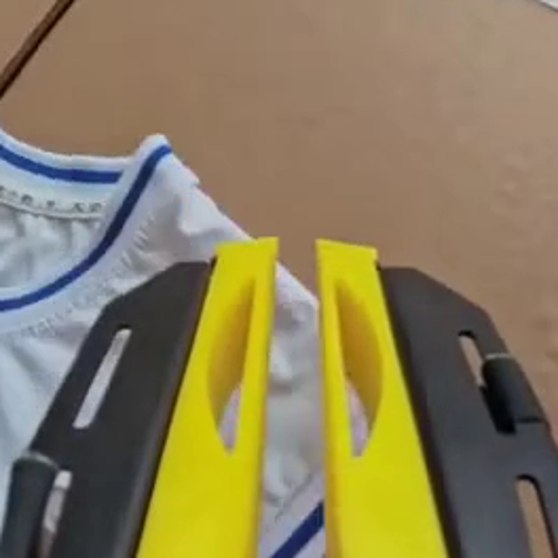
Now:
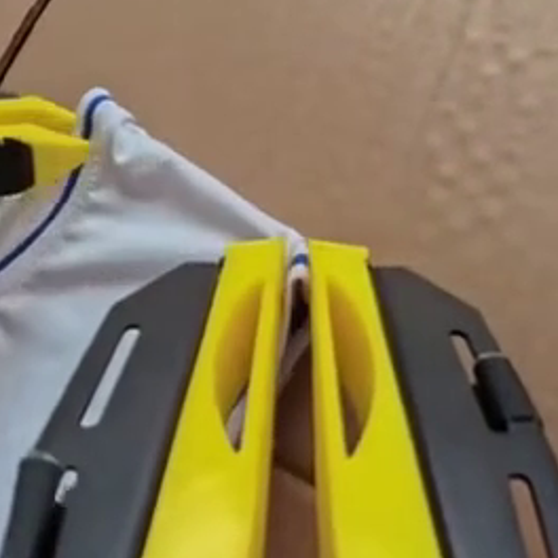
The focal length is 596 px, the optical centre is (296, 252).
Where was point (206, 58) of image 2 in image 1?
[307, 127]
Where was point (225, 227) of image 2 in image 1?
hidden
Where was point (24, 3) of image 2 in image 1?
out of view
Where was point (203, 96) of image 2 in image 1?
[303, 174]
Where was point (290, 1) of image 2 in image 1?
[411, 91]
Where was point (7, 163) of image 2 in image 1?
moved
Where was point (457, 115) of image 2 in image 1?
out of view
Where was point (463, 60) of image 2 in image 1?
out of view
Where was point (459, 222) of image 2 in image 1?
out of view
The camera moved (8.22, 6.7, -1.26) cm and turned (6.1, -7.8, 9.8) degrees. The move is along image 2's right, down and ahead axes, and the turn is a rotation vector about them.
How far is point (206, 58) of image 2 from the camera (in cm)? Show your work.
Same point in image 1: (307, 127)
Lens distortion: too large to triangulate
Estimated depth: about 29.6 cm
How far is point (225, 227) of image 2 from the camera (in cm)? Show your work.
Same point in image 1: hidden, so can't triangulate
Estimated depth: about 24.1 cm
